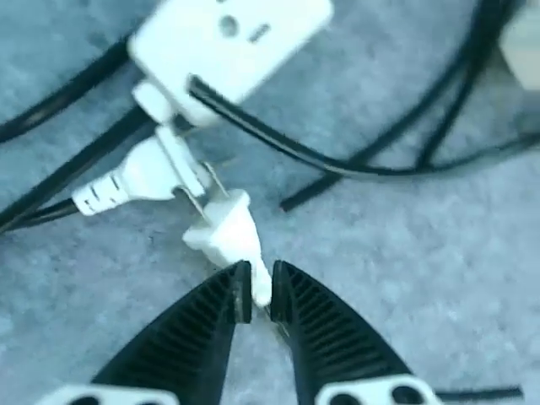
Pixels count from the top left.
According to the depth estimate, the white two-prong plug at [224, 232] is 11 centimeters from the camera.
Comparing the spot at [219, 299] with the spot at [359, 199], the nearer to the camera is the spot at [219, 299].
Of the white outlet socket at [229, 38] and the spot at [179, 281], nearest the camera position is the white outlet socket at [229, 38].
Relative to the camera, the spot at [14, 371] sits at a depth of 14 centimeters.
